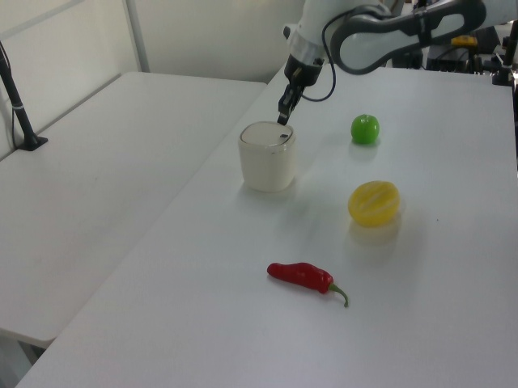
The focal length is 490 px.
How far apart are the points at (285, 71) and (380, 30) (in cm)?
25.9
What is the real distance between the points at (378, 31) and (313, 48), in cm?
16.2
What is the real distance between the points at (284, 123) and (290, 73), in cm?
14.3
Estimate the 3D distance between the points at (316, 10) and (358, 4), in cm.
7.8
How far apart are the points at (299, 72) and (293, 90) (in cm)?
4.7
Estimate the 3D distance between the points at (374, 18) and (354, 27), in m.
0.054
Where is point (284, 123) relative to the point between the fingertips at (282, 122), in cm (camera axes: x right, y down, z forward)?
0.5, 0.3, -1.0
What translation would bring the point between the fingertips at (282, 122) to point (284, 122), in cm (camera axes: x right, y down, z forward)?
0.5, 0.2, -1.4
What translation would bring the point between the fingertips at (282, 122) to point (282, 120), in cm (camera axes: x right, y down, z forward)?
-0.1, -0.3, -1.8
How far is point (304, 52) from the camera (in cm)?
98.9
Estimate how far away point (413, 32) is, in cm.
83.7
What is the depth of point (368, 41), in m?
0.855
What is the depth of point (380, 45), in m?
0.856
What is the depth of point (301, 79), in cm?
103.6
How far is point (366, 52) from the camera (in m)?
0.864
